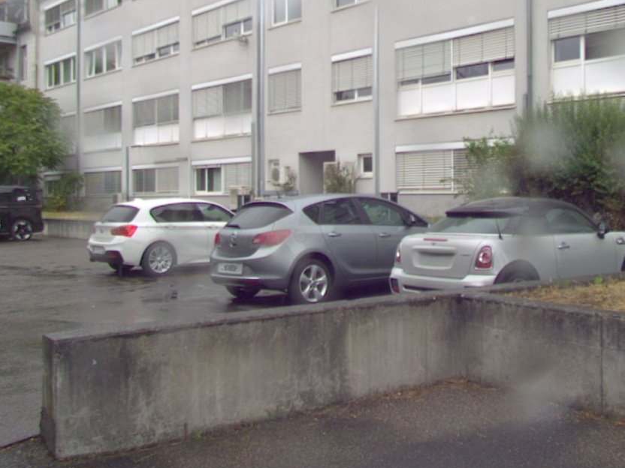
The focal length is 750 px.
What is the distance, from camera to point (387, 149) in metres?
22.7

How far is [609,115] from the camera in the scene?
492 inches

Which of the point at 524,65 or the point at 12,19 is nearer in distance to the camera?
the point at 524,65

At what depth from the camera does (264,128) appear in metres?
27.3

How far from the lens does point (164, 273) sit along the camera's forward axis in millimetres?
14254

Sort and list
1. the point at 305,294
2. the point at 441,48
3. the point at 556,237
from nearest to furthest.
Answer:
the point at 556,237 → the point at 305,294 → the point at 441,48

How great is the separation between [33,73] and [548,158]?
37.5m

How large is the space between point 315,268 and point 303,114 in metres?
16.4

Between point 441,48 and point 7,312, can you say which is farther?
point 441,48

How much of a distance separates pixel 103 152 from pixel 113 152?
1400mm

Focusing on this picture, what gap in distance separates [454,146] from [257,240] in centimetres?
1222

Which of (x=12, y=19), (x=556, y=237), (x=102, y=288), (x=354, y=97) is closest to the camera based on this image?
(x=556, y=237)

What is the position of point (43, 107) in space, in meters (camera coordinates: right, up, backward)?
(-13.43, 6.17, -37.54)

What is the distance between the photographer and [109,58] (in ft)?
132

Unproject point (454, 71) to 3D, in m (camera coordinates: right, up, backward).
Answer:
(4.03, 4.49, -20.86)

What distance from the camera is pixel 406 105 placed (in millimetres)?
22289

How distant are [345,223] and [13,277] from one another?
752cm

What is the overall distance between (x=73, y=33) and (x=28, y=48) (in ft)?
18.8

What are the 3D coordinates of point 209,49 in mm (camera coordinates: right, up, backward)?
(-4109, 7257, -29897)

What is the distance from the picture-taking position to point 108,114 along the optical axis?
37.2 meters

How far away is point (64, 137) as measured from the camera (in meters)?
38.7

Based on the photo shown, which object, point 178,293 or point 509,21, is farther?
point 509,21

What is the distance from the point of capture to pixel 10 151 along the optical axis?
39.0 metres
